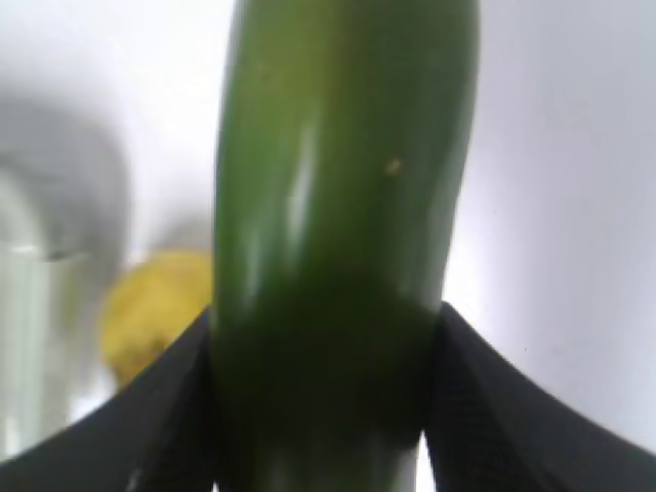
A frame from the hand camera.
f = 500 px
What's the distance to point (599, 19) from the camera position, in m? 0.166 m
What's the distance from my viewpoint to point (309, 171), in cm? 7.4 cm
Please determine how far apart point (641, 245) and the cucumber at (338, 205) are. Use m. 0.153 m
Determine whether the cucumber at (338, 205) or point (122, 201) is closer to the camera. the cucumber at (338, 205)
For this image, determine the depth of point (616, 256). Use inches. 7.3 in
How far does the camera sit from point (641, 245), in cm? 18.2 cm
